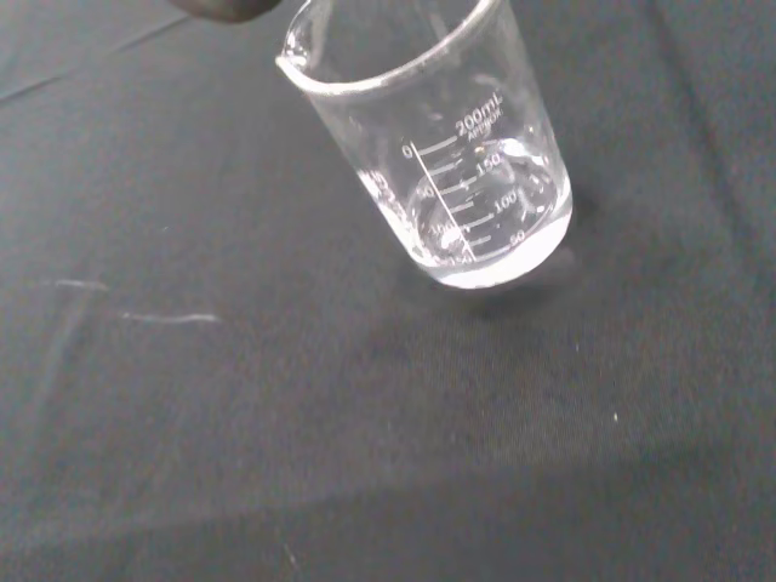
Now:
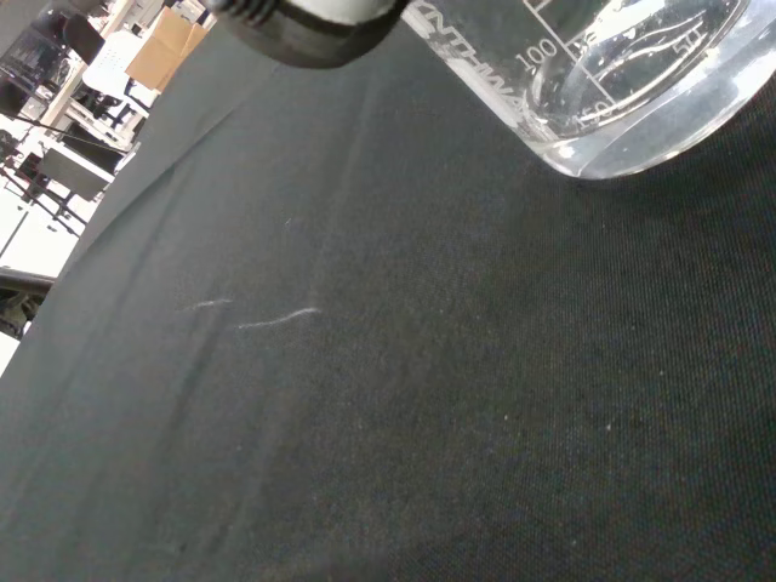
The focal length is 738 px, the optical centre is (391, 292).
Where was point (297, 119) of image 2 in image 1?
[157, 123]
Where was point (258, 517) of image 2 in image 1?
[183, 473]
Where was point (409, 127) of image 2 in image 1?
[291, 185]
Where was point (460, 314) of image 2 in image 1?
[351, 352]
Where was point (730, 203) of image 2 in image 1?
[522, 324]
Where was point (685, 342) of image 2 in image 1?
[496, 398]
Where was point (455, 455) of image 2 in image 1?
[354, 444]
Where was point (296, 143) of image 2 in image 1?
[161, 150]
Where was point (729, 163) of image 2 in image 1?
[523, 300]
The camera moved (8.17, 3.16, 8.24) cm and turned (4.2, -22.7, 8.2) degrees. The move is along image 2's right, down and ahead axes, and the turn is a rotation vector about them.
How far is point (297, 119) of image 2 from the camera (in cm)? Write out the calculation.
Same point in image 1: (157, 123)
Lens distortion: small
Without the rotation = (157, 123) rotated by (-4.2, 22.7, -8.2) degrees = (441, 199)
Shift in x = 441 - 297 = 144 px
Pixels from centre = 441 - 391 = 50 px
Depth = (focal length × move right - pixels from centre × move ahead) / shift = (738 × 8.17 - 50 × 8.24) / 144 = (6029.46 - 412) / 144 = 5617.46 / 144 = 39.0 cm
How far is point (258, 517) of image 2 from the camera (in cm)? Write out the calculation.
Same point in image 1: (183, 473)
Lens distortion: small
Without the rotation = (183, 473) rotated by (-4.2, 22.7, -8.2) degrees = (511, 534)
Shift in x = 511 - 258 = 253 px
Pixels from centre = 511 - 391 = 120 px
Depth = (focal length × move right - pixels from centre × move ahead) / shift = (738 × 8.17 - 120 × 8.24) / 253 = (6029.46 - 988.8) / 253 = 5040.66 / 253 = 19.9 cm
